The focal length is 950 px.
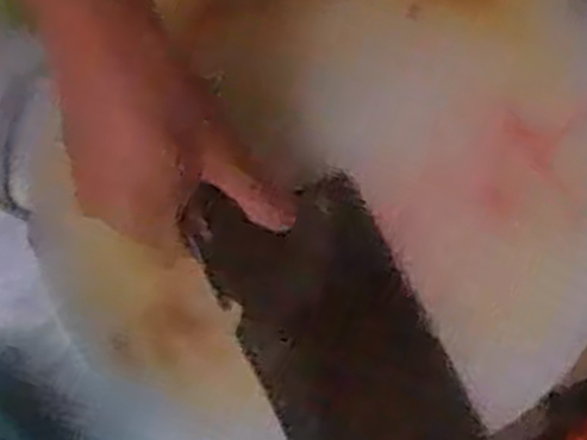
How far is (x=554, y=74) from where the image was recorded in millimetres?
554

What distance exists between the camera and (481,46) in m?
0.564

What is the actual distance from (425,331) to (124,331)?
0.580ft

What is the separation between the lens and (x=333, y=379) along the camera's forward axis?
0.534 m

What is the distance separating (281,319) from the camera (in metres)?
0.532

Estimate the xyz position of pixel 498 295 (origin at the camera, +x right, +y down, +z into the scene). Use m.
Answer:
(0.122, 0.045, 0.559)

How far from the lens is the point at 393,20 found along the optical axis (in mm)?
578

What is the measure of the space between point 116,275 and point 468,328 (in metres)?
0.212

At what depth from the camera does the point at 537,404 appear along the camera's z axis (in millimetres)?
541

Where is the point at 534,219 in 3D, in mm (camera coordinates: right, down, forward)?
(145, 0, 558)

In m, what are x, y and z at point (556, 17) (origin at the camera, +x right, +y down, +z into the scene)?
(0.160, -0.123, 0.554)

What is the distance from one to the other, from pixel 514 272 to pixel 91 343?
253 mm

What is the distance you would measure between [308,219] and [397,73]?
105 millimetres

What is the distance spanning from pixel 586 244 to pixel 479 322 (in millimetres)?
79

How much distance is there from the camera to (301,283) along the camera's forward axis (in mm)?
541

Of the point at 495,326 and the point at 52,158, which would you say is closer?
the point at 495,326

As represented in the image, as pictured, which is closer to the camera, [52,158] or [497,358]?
[497,358]

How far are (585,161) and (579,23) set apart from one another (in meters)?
0.084

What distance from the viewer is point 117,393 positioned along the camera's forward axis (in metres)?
0.594

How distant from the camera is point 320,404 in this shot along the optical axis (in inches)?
20.79
